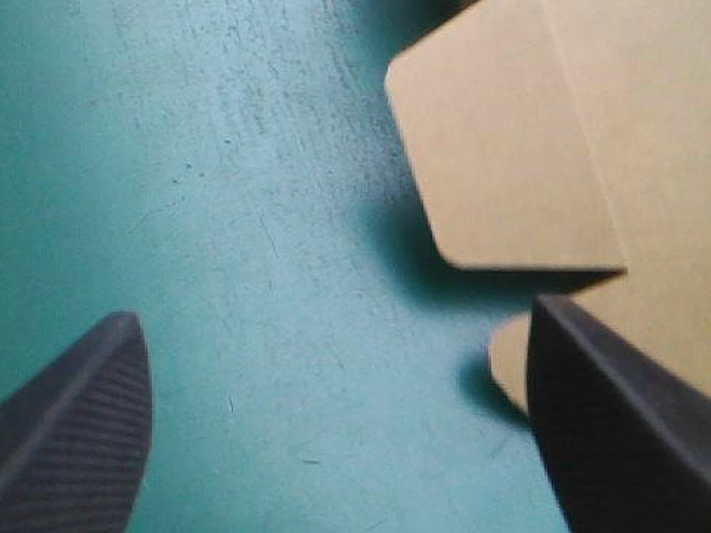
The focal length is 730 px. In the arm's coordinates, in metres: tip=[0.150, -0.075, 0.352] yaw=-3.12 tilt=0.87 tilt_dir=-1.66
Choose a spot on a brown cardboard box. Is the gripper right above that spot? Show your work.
Brown cardboard box: pixel (607, 117)
Where the gripper would land: (270, 499)
Gap right in the image ≈ 0.135 m
Gap up in the image ≈ 0.136 m
Image right, in the arm's axes = (cos(yaw), sin(yaw)) = (cos(-3.12), sin(-3.12)) = (-1.000, -0.022)
Image up, in the arm's axes = (-sin(yaw), cos(yaw)) = (0.022, -1.000)
Move = gap right * image right + gap up * image up = 0.135 * (-1.000, -0.022) + 0.136 * (0.022, -1.000) = (-0.132, -0.139) m
Target = tip + move = (0.150, -0.075) + (-0.132, -0.139) = (0.018, -0.214) m
Length of the move = sqrt((-0.132)^2 + (-0.139)^2) = 0.192 m
Lined up (within 0.02 m)? 0.192 >= 0.02, so no
